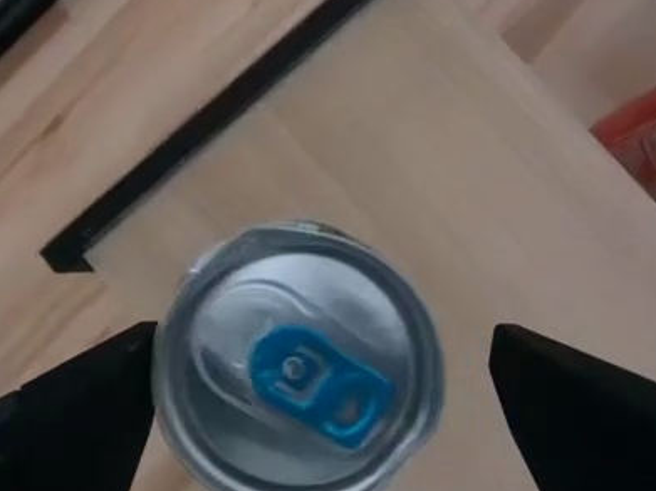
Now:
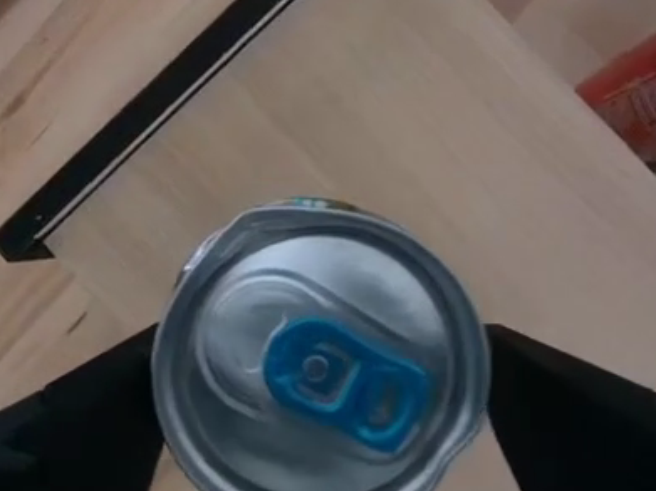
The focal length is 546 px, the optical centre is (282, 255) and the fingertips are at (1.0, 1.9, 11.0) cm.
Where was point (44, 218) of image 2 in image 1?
[91, 233]
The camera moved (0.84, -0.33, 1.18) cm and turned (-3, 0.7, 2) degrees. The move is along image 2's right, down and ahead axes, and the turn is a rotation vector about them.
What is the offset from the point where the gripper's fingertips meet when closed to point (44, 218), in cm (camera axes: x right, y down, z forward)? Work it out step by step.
Same point in image 1: (91, 233)
Lens distortion: small
Corrected for the turn = (91, 233) rotated by (3, -0.7, -2) degrees = (82, 211)
Shift in x = 82 - 44 = 38 px
Pixels from centre = 82 - 282 = -200 px
Depth = (focal length × move right - pixels from centre × move ahead) / shift = (546 × 0.84 - (-200) × 1.18) / 38 = (458.64 - (-236)) / 38 = 694.64 / 38 = 18.3 cm
Right of the camera = (x - centre x) × depth / focal length = (44 - 282) × 18.3 / 546 = -8.0 cm
Down from the camera = (y - centre y) × depth / focal length = (218 - 255) × 18.3 / 546 = -1.2 cm
From the fingertips = (right, down, depth) - fingertips = (-8.0, -1.2, 18.3) - (1.0, 1.9, 11.0) = (-9.0, -3.1, 7.3) cm
Between the fingers? no
